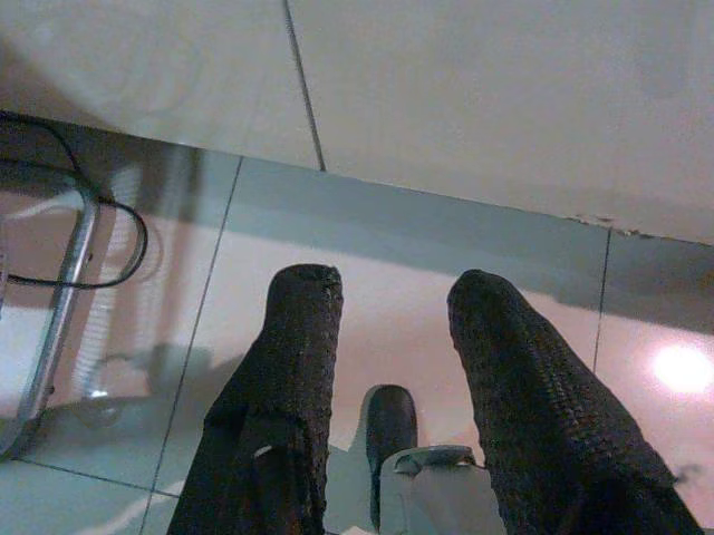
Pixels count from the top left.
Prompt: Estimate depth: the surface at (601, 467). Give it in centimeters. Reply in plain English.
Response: Somewhere near 5.6 cm.

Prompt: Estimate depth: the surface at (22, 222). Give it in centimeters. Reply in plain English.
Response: Somewhere near 65.9 cm.

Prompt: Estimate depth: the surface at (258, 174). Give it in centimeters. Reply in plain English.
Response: Somewhere near 67.0 cm.

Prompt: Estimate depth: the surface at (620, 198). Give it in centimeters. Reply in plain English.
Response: Somewhere near 47.1 cm.

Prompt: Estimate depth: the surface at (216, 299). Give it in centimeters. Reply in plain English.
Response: Somewhere near 66.1 cm.

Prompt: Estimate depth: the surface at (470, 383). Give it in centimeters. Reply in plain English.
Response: Somewhere near 9.1 cm.

